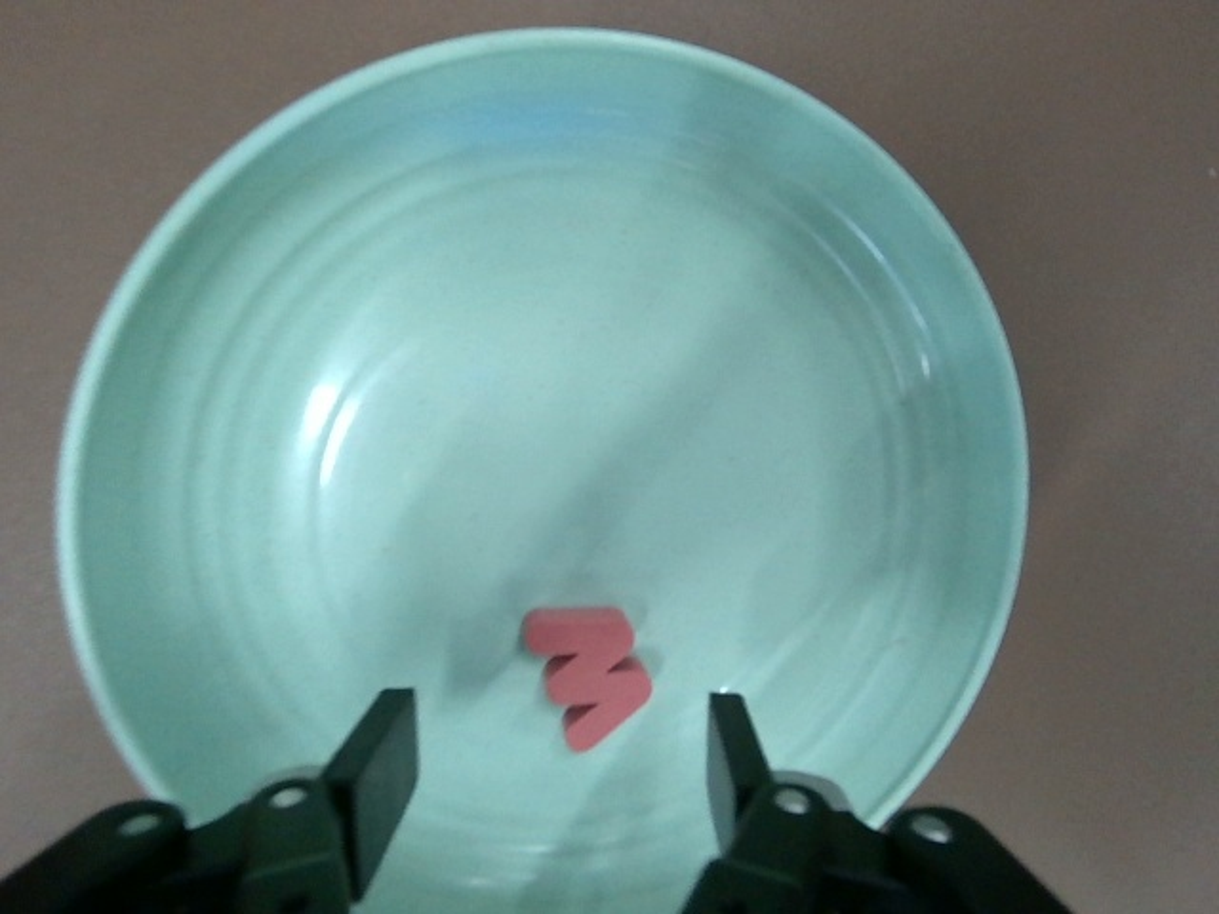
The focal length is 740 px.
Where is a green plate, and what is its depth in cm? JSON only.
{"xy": [229, 381], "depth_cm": 14.8}
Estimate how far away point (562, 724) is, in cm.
17.9
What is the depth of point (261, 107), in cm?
14.8
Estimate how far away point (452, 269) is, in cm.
15.4
